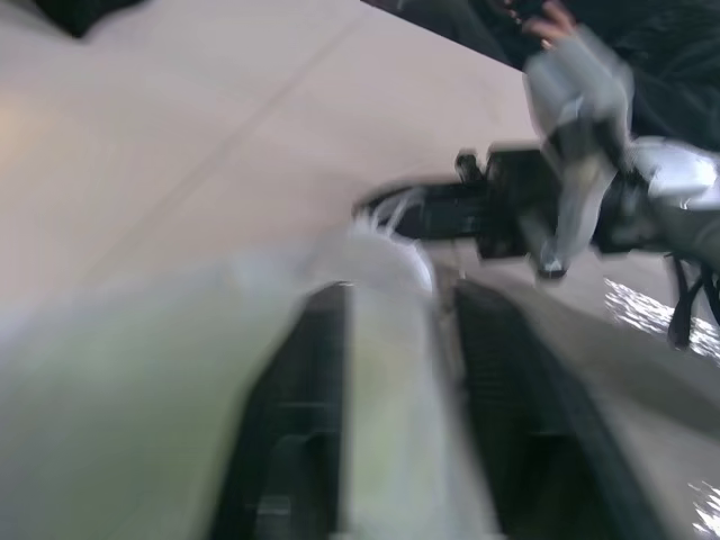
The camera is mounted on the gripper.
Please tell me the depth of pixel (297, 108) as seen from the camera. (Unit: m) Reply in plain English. 0.360 m, roughly.
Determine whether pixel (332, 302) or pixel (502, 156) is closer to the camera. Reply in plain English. Pixel (332, 302) is closer.
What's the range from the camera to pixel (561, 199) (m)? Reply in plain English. Its depth is about 0.208 m.
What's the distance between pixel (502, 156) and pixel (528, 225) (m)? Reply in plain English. Estimated: 0.037 m.
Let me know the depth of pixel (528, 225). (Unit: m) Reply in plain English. About 0.223 m from the camera.
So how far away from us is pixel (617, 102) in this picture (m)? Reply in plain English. It's 0.175 m away.
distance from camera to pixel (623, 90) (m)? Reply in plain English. About 0.177 m.
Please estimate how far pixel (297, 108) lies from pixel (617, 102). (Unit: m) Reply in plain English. About 0.249 m, straight-line.
